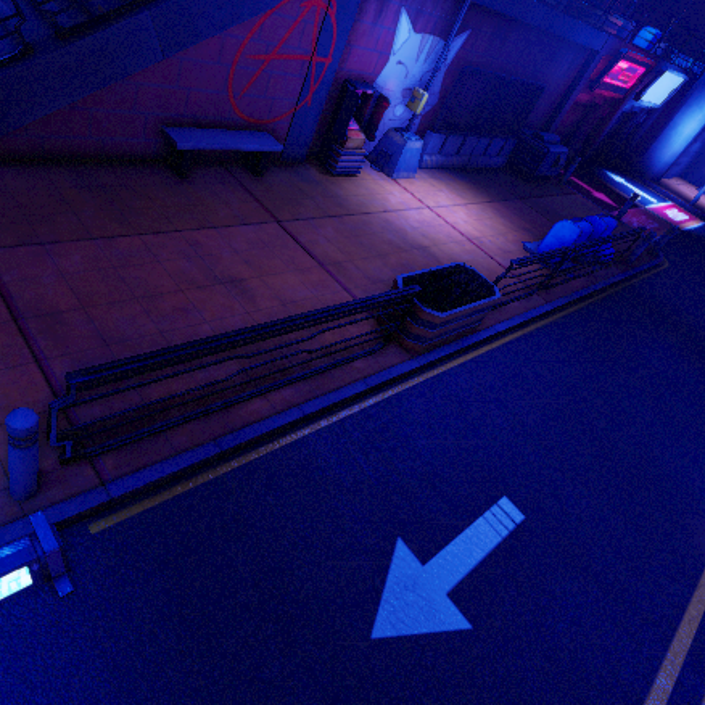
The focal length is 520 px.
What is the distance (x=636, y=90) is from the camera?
23.7 metres

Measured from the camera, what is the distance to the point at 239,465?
5.80m

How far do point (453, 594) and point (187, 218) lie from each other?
697 cm

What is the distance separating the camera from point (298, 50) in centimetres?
1016

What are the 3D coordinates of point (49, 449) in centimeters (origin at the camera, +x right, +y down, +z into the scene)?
(-297, 95, 481)

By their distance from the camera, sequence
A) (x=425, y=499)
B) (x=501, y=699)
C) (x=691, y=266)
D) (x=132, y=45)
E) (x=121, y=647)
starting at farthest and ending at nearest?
(x=691, y=266)
(x=132, y=45)
(x=425, y=499)
(x=501, y=699)
(x=121, y=647)

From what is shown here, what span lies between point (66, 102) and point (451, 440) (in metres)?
7.97

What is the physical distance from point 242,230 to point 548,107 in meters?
15.3

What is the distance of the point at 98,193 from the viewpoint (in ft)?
26.7

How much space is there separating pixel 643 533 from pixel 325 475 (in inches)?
191

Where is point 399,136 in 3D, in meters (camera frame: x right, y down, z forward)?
(1.19, -5.65, 13.47)

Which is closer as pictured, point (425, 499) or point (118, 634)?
point (118, 634)

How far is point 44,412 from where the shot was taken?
506 centimetres

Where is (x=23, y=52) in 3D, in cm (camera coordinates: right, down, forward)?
(-487, -443, 715)

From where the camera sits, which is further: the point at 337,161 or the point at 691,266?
the point at 691,266

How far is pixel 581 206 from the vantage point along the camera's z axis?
19.0m

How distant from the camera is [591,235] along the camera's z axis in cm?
1428

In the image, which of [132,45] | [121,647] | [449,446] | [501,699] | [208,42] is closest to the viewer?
[121,647]

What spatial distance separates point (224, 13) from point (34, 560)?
880cm

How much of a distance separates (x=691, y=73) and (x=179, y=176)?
89.0 ft

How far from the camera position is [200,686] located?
13.7 ft

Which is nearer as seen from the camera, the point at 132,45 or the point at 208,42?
the point at 132,45

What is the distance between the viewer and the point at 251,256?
8.57 meters
